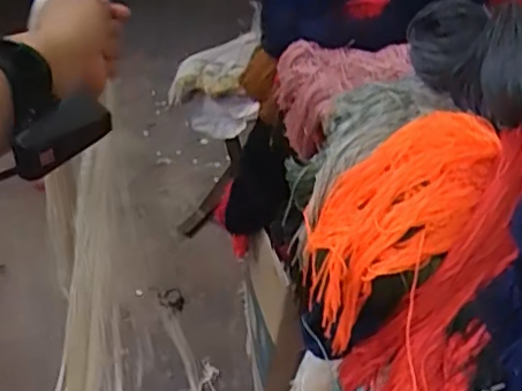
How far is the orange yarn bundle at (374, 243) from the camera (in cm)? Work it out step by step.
Opposite edges: (309, 296), (488, 121)
Real span ≈ 16.3 cm
Apparent span = √((488 - 309)² + (296 - 121)²) = 250 px
Focal length ≈ 660 px
Depth = focal length · real span / apparent span = 660 · 16.3 / 250 = 43.0 cm
